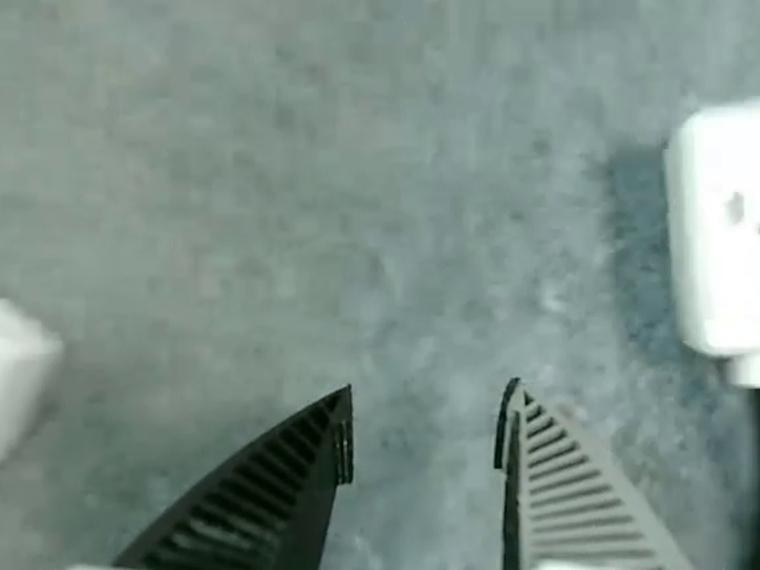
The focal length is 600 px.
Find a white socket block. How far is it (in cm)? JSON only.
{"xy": [7, 356], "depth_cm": 16.7}
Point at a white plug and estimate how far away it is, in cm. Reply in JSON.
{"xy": [738, 156], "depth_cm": 13.4}
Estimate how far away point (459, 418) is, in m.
0.154
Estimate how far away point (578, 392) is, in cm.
14.6
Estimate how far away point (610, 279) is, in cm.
14.3
